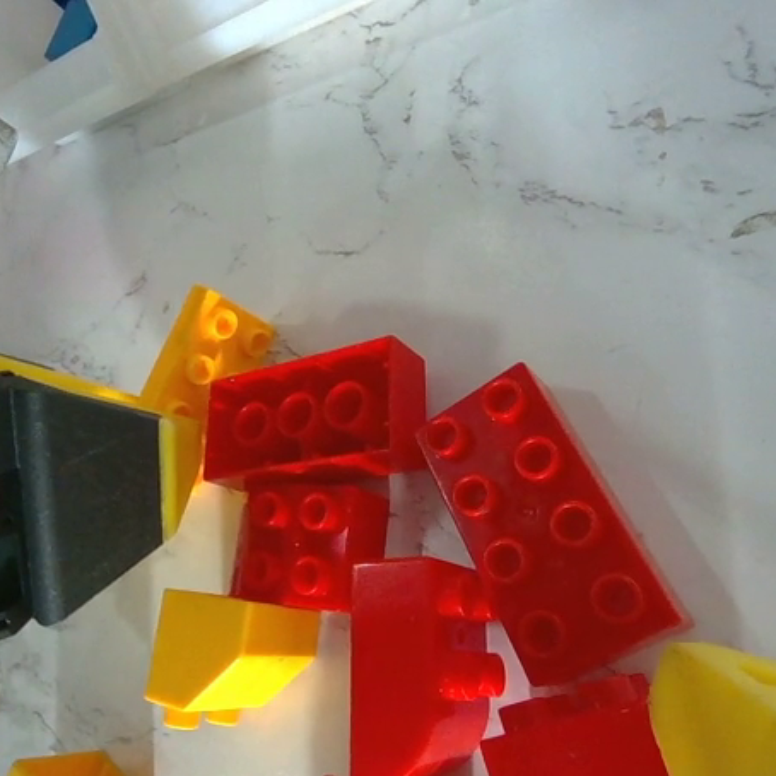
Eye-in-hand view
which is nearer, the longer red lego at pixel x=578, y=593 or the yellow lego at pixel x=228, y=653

longer red lego

